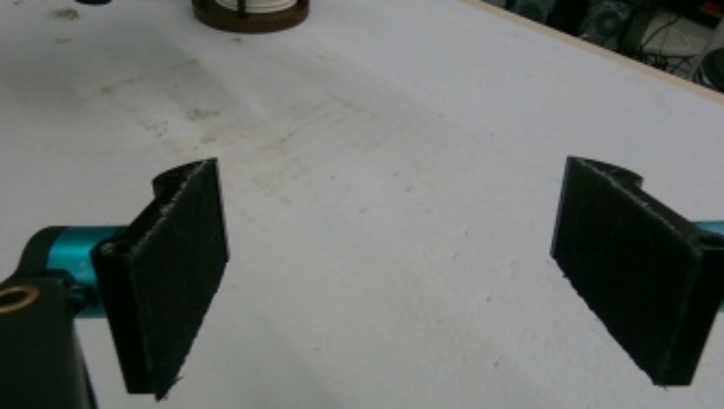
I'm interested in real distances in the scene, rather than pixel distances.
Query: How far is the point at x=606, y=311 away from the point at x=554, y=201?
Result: 0.193 meters.
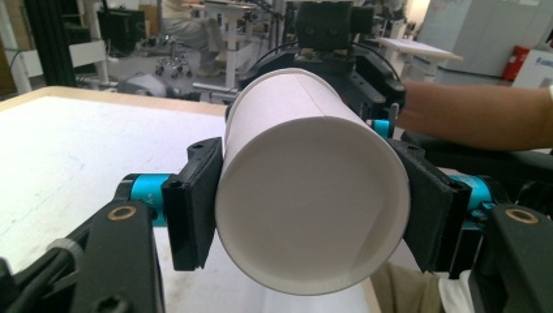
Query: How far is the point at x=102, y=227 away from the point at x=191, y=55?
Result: 3.862 meters.
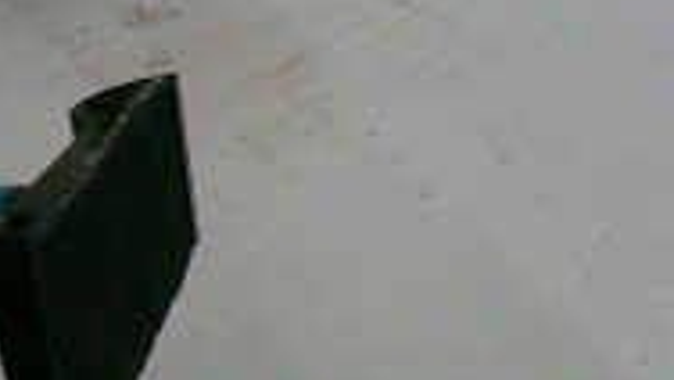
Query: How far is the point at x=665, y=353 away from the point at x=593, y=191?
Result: 0.059 meters.
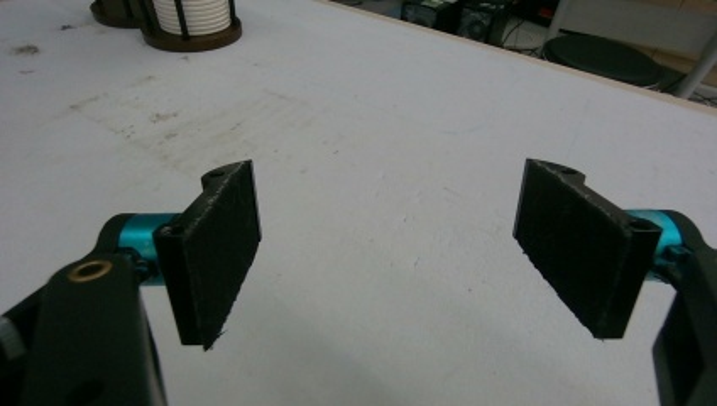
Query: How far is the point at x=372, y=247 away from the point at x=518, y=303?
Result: 0.082 meters.
